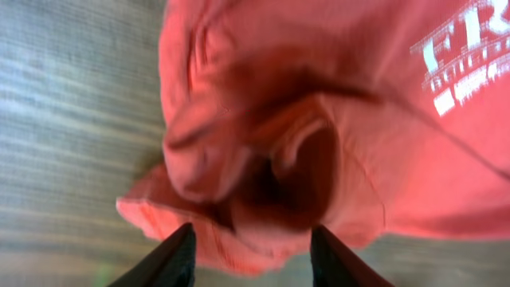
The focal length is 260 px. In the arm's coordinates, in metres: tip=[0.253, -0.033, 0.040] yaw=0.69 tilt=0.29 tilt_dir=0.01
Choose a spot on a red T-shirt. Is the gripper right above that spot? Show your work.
Red T-shirt: at (335, 99)
Going straight down, the gripper lands at: (236, 171)
Offset right in the picture ≈ 0.050 m
Offset up in the picture ≈ 0.029 m
Picture right, in the arm's axes = (cos(yaw), sin(yaw)) = (cos(0.69), sin(0.69)) = (0.771, 0.637)
Picture up, in the arm's axes = (-sin(yaw), cos(yaw)) = (-0.637, 0.771)
Move = offset right × picture right + offset up × picture up = 0.050 × (0.771, 0.637) + 0.029 × (-0.637, 0.771) = (0.020, 0.054) m
New position = tip + move = (0.253, -0.033) + (0.020, 0.054) = (0.273, 0.021) m
Distance to move = √(0.020² + 0.054²) = 0.058 m
Lined up (within 0.02 m)? 0.058 ≥ 0.02, so no
